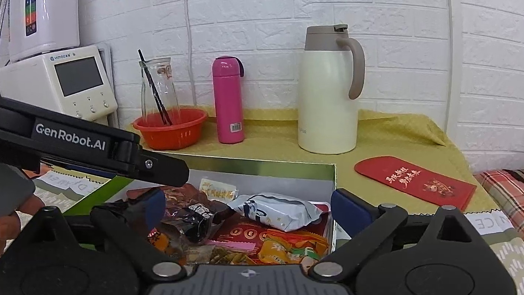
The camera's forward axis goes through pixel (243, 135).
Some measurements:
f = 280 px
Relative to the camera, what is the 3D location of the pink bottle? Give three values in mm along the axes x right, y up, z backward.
(-50, 116, -598)
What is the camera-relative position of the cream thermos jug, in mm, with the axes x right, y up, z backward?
(160, 120, -499)
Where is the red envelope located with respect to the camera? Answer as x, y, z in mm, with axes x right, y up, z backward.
(265, -94, -402)
